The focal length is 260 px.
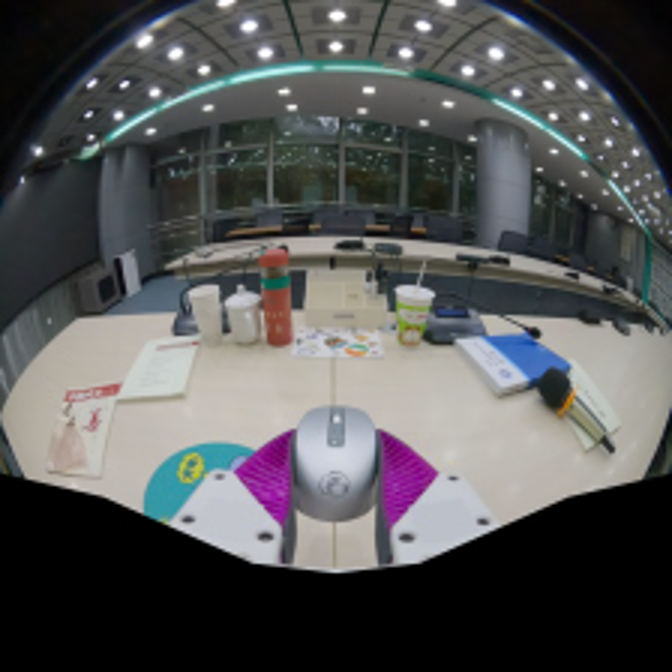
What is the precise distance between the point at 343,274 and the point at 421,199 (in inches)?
197.92

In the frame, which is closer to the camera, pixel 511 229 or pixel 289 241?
pixel 289 241

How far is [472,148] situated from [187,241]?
6.407 meters

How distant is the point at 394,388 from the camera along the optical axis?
1.592ft

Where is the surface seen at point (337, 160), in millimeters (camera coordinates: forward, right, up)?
(4210, 20, 3332)

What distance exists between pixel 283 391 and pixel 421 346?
1.154ft

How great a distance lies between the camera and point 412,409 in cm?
43.3

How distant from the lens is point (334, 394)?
0.473m

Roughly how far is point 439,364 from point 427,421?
0.615 ft

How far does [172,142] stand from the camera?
3.257m

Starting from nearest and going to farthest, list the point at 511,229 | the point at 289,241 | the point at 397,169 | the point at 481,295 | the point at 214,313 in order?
1. the point at 214,313
2. the point at 289,241
3. the point at 481,295
4. the point at 511,229
5. the point at 397,169

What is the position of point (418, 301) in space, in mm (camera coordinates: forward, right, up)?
(553, 179, 74)

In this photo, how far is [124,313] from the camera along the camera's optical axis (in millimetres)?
2631

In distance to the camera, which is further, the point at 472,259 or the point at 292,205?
the point at 292,205

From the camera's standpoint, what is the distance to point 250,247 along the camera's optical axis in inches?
80.15

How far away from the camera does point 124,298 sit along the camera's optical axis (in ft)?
10.581

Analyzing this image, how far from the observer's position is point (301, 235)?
2.679 metres

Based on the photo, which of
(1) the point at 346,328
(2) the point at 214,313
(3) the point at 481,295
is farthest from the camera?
(3) the point at 481,295

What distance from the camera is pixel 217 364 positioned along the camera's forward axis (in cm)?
54.7

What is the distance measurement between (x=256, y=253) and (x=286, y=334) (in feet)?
4.549

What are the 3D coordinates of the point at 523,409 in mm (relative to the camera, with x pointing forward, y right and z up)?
(404, 369, -147)

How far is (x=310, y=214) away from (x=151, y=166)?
360.7 centimetres
